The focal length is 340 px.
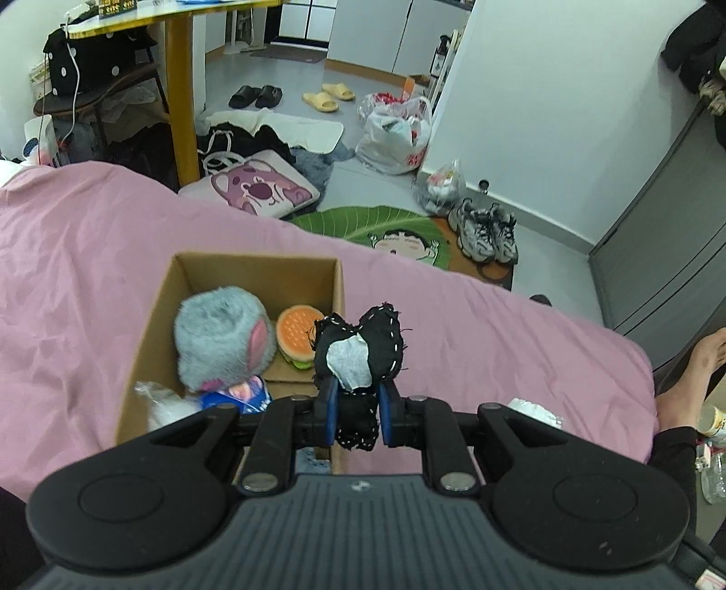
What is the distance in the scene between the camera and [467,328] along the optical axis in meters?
0.382

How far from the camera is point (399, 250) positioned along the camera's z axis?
1.067 m

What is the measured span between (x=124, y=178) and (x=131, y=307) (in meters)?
0.252

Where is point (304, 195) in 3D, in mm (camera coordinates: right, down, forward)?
(-176, -346, 1033)

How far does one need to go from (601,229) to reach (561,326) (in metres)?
1.197

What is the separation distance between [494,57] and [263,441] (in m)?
1.263

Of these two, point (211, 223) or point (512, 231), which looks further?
point (512, 231)

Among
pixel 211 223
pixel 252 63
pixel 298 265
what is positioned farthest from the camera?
pixel 252 63

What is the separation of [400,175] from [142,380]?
1.286m

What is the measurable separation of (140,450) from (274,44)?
10.394 ft

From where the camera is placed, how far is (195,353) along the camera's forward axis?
0.790 feet

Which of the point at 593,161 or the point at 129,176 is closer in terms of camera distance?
the point at 129,176

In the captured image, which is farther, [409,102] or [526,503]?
[409,102]

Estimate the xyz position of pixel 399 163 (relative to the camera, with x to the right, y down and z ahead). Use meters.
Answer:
(0.160, -0.551, 1.241)

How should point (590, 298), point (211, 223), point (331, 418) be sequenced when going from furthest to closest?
point (590, 298), point (211, 223), point (331, 418)

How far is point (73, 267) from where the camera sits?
0.317 m

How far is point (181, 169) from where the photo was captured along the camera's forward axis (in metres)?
0.887

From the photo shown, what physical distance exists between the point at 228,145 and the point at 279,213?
1.162 ft

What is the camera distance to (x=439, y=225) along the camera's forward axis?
1.174m

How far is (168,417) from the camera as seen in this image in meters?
0.207

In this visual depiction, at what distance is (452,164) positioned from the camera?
1041 millimetres

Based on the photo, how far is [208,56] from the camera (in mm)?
1812

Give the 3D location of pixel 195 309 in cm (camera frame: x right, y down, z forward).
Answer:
(-13.6, 0.5, 25.8)
